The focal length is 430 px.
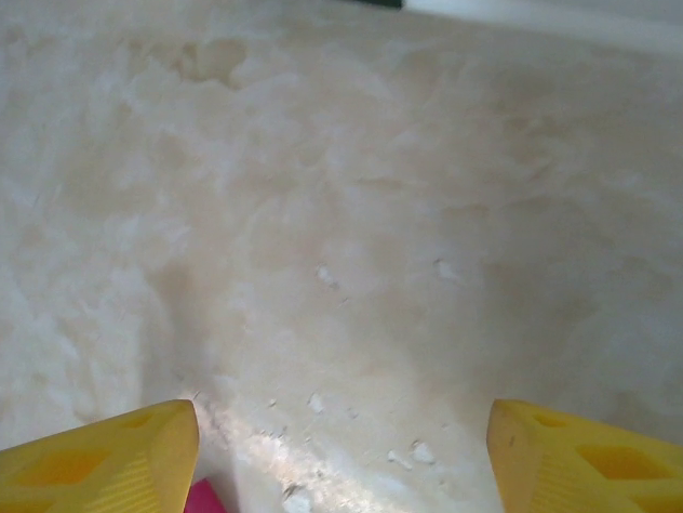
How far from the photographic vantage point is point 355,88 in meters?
0.196

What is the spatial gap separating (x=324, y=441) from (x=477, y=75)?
0.168 m

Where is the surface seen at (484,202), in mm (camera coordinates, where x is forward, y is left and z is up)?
(174, -58, 22)

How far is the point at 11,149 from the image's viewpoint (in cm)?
24.9

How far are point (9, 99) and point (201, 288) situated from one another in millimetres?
182

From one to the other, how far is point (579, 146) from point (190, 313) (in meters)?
0.184

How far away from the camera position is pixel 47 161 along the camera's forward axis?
240mm

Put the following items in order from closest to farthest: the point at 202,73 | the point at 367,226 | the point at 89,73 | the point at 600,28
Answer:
the point at 600,28 < the point at 367,226 < the point at 202,73 < the point at 89,73

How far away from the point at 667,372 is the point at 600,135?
9.1cm

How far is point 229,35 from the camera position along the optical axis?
0.219 m

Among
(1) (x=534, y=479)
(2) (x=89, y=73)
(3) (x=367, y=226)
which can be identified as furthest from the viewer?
(2) (x=89, y=73)

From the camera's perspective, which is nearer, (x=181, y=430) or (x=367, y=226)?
(x=181, y=430)

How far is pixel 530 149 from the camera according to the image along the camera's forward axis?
0.564ft

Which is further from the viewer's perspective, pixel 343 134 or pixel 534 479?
pixel 343 134

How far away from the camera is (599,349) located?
0.509 feet

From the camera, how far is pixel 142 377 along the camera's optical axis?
0.669 ft

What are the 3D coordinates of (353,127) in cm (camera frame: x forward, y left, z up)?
(19.4, -0.6, 5.9)

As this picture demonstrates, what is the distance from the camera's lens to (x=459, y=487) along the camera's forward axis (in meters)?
0.161

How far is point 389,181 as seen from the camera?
0.609 feet

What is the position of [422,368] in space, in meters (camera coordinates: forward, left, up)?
(0.171, -0.032, -0.045)

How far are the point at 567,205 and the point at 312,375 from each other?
0.408 ft

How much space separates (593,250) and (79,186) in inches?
9.95
